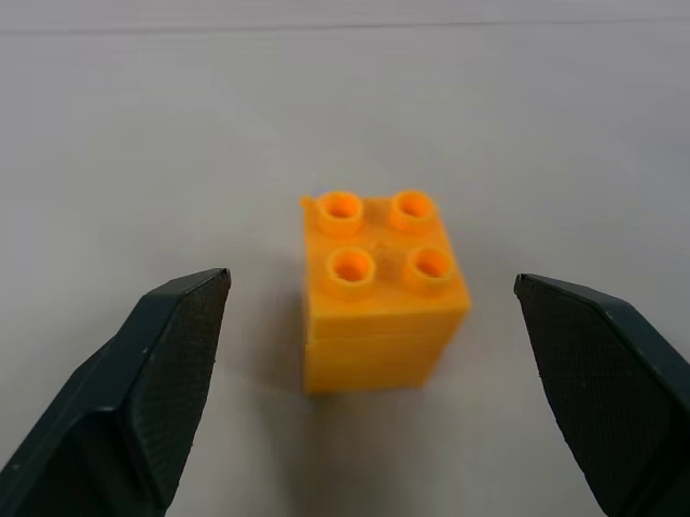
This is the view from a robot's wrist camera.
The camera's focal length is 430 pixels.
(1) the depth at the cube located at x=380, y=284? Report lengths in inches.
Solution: Depth: 3.6 in.
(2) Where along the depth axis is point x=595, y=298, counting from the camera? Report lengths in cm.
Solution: 7.6 cm.
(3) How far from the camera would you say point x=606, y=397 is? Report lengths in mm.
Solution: I'd say 68 mm.
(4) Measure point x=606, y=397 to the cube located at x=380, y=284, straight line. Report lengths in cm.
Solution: They're about 4.6 cm apart.
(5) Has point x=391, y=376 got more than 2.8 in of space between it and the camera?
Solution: Yes
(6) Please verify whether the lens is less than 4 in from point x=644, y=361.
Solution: Yes
